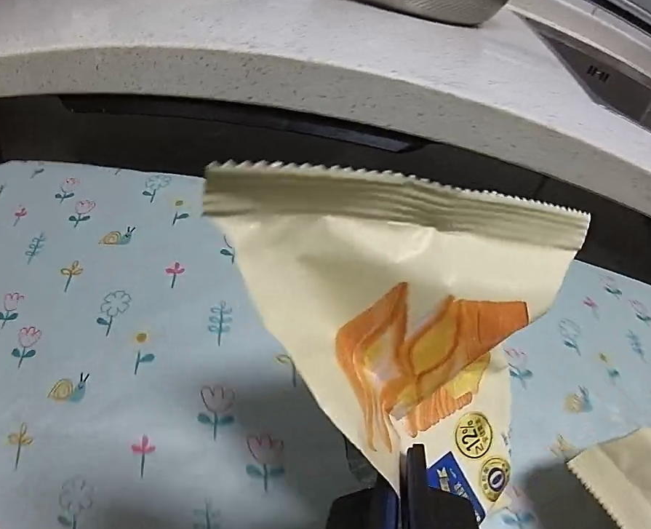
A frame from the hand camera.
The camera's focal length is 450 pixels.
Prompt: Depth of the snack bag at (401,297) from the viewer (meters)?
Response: about 0.105 m

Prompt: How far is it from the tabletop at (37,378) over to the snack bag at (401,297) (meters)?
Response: about 0.179 m

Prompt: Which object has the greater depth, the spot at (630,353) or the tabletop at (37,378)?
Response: the spot at (630,353)

